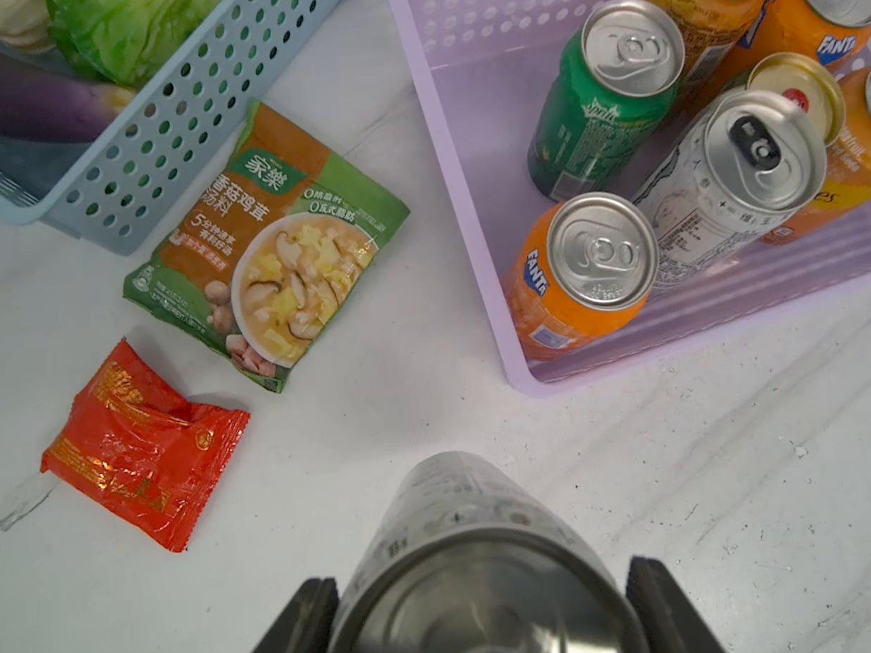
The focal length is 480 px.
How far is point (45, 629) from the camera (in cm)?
27.3
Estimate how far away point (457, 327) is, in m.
0.324
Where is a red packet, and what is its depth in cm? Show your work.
Location: (142, 448)
Edges: (74, 400), (214, 485)
Size in the image = √((214 - 74)² + (485 - 400)²) = 164 px
Real size ≈ 9.1 cm
Depth = focal length · real size / size in the image = 480 · 9.1 / 164 = 26.6 cm
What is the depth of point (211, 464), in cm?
28.7
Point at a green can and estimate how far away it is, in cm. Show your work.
Location: (611, 96)
Edges: (552, 83), (659, 122)
Size in the image = √((659 - 552)² + (122 - 83)²) = 114 px
Real size ≈ 6.0 cm
Depth = focal length · real size / size in the image = 480 · 6.0 / 114 = 25.3 cm
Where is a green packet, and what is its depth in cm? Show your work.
Location: (252, 276)
Edges: (200, 339), (334, 153)
Size in the image = √((334 - 200)² + (339 - 153)²) = 229 px
Real size ≈ 14.4 cm
Depth = focal length · real size / size in the image = 480 · 14.4 / 229 = 30.2 cm
